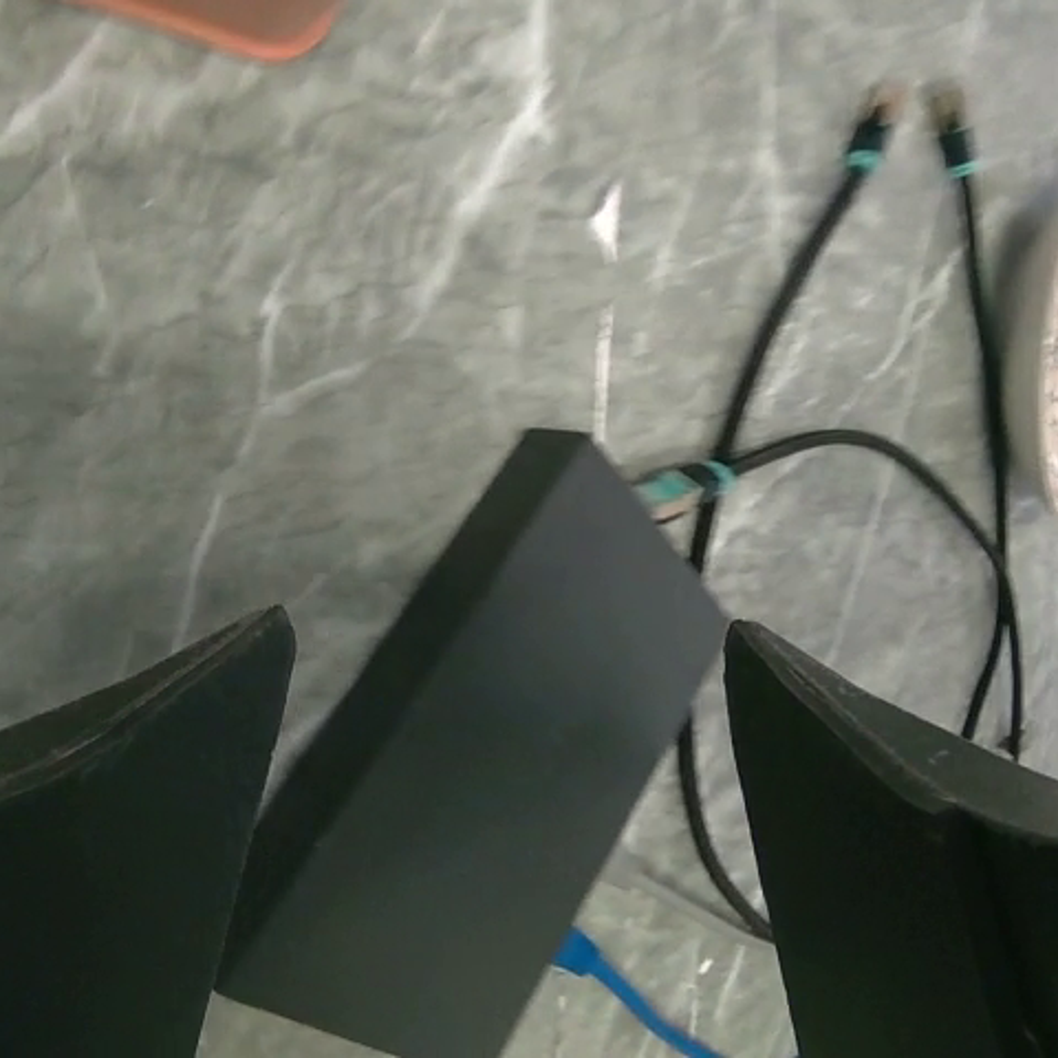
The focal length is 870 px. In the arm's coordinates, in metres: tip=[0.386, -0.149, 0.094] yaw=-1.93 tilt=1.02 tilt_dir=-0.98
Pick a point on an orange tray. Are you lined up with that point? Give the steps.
Orange tray: pixel (270, 31)
Where the gripper would land, going straight down: (290, 578)
Error right in the image ≈ -0.008 m
Error up in the image ≈ 0.120 m
Image right, in the arm's axes = (cos(yaw), sin(yaw)) = (cos(-1.93), sin(-1.93)) = (-0.352, -0.936)
Image up, in the arm's axes = (-sin(yaw), cos(yaw)) = (0.936, -0.352)
Move = error right · image right + error up · image up = -0.008 · (-0.352, -0.936) + 0.120 · (0.936, -0.352) = (0.115, -0.035) m
New position = tip + move = (0.386, -0.149) + (0.115, -0.035) = (0.501, -0.184) m
Length of the move = √(0.115² + (-0.035)²) = 0.120 m
Lined up (within 0.02 m)? 0.120 ≥ 0.02, so no
